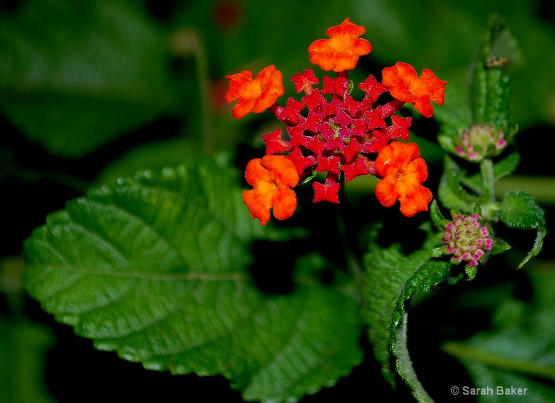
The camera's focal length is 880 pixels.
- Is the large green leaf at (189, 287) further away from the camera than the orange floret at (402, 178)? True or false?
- True
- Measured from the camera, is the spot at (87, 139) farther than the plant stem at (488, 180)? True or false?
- True
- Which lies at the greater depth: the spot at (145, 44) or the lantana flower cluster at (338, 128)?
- The spot at (145, 44)
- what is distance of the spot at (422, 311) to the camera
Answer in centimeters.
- About 14.8 cm
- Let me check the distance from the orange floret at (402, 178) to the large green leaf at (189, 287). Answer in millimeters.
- About 43 mm
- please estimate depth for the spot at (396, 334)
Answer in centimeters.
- About 10.9 cm
